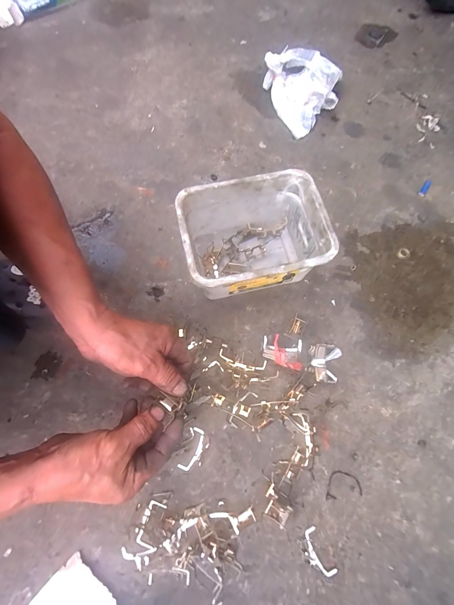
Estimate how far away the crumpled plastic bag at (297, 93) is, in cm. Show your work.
Endpoints: (298, 47), (298, 139)
Real size ≈ 17.9 cm
Size in pixels = 139 - 47 = 92 px
Focal length ≈ 280 px
Distance = focal length × real size / size in pixels = 280 × 17.9 / 92 = 54.5 cm
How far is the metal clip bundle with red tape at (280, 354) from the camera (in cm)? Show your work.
Endpoints: (262, 352), (301, 352)
Real size ≈ 5.5 cm
Size in pixels = 301 - 262 = 39 px
Distance = focal length × real size / size in pixels = 280 × 5.5 / 39 = 39.5 cm
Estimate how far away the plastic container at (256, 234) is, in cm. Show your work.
Endpoints: (183, 250), (329, 218)
Real size ≈ 21.9 cm
Size in pixels = √((329 - 183)² + (250 - 218)²) = 149 px
Distance = focal length × real size / size in pixels = 280 × 21.9 / 149 = 41.2 cm
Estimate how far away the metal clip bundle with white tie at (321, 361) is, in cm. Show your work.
Endpoints: (325, 344), (326, 383)
Real size ≈ 5.6 cm
Size in pixels = √((326 - 325)² + (383 - 344)²) = 39 px
Distance = focal length × real size / size in pixels = 280 × 5.6 / 39 = 40.2 cm
